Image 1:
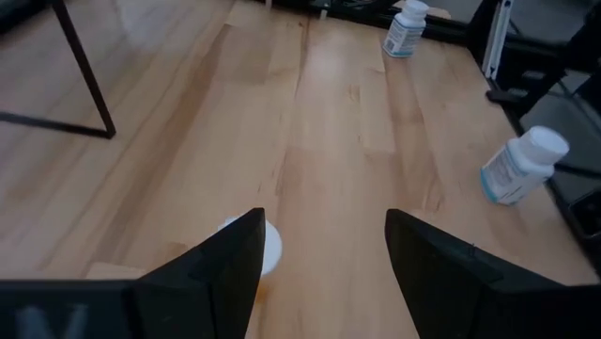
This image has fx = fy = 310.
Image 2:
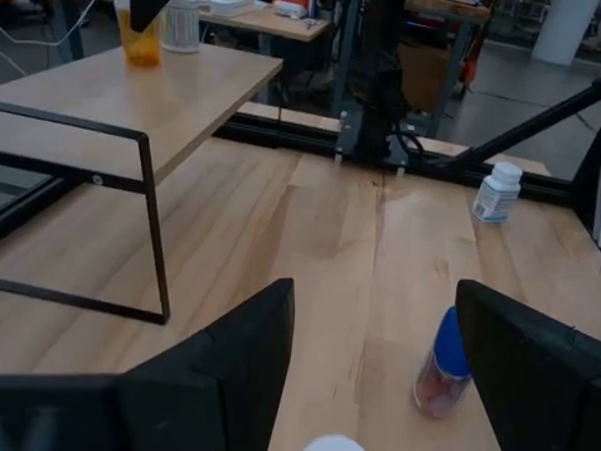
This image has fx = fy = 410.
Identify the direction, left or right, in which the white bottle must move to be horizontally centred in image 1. left
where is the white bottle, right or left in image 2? right
